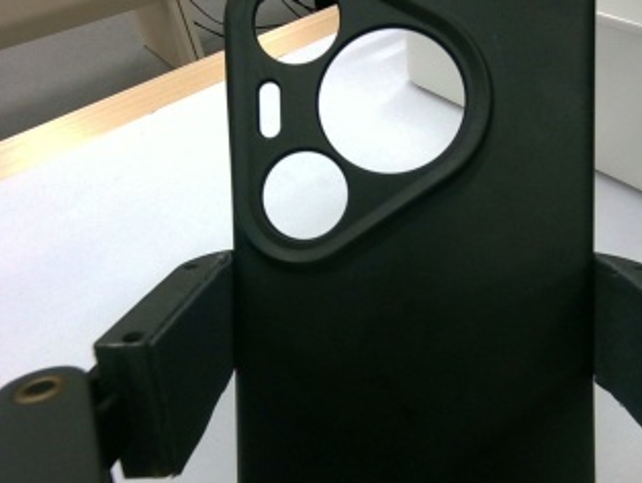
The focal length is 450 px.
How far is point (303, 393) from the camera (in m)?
0.08
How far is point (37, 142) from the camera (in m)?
0.37
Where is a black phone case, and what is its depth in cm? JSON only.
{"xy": [411, 330], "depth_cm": 8.2}
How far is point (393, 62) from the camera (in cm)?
40.2
